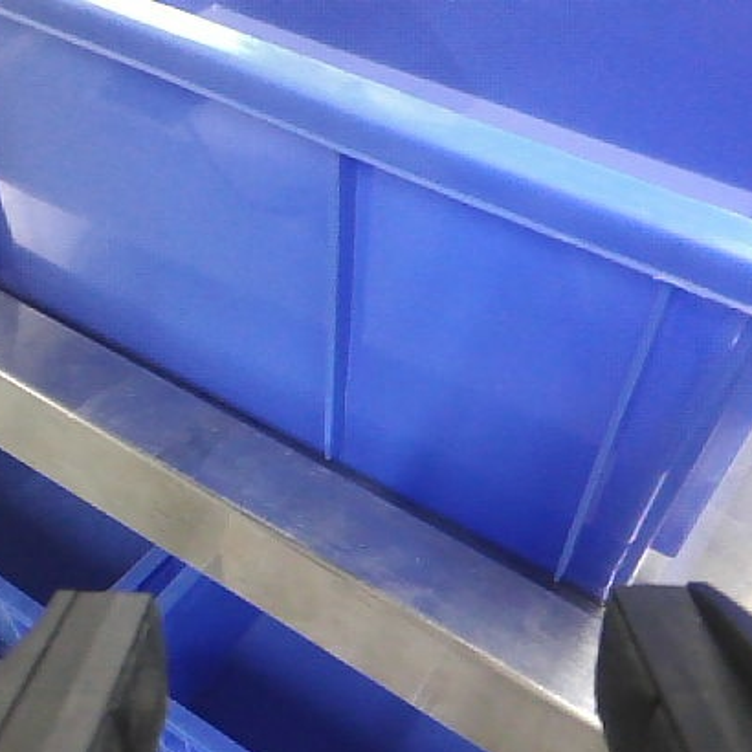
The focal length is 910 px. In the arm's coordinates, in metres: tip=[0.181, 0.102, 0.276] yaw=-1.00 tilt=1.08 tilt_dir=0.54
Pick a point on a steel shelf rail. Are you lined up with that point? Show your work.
Steel shelf rail: at (351, 534)
Where the gripper would land if lowered vertically: below the image
Error right in the image ≈ 0.002 m
Error up in the image ≈ 0.127 m
Image right, in the arm's axes = (cos(yaw), sin(yaw)) = (cos(-1.00), sin(-1.00)) = (0.540, -0.841)
Image up, in the arm's axes = (-sin(yaw), cos(yaw)) = (0.841, 0.540)
Move = error right * image right + error up * image up = 0.002 * (0.540, -0.841) + 0.127 * (0.841, 0.540) = (0.108, 0.067) m
New position = tip + move = (0.181, 0.102) + (0.108, 0.067) = (0.289, 0.169) m
Distance to move = sqrt(0.108^2 + 0.067^2) = 0.127 m
Lined up (within 0.02 m)? 0.127 >= 0.02, so no
